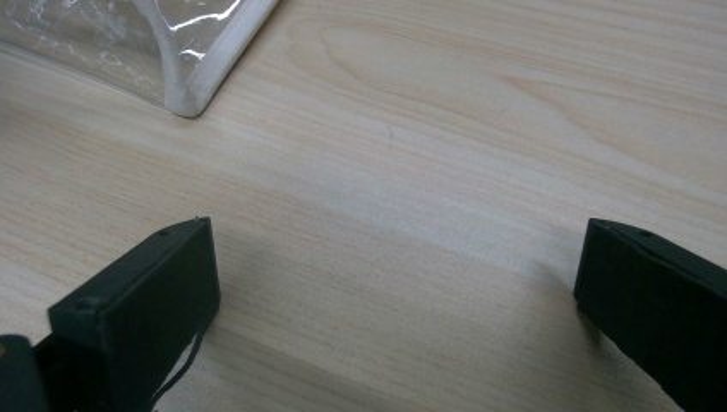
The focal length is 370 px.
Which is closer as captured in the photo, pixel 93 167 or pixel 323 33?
pixel 93 167

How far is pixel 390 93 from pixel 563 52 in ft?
0.23

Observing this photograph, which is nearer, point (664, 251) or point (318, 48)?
point (664, 251)

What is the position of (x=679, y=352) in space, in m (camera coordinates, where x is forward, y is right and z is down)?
(0.062, 0.053, 0.025)

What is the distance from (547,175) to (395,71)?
6.3 centimetres

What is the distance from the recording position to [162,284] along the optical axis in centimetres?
6.4

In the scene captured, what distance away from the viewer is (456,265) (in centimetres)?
10.1

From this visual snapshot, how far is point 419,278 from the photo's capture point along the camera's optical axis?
9.9 cm

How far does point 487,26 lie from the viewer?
0.14 m

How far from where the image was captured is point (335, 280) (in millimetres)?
99

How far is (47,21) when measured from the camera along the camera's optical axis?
5.74 inches

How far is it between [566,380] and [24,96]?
0.615 feet

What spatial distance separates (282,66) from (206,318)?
92 millimetres

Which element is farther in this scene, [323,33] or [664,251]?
[323,33]

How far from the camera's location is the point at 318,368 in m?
0.09

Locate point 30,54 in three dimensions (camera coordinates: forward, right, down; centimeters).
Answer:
(13.8, -12.3, -5.6)

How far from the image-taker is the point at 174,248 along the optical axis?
68 millimetres
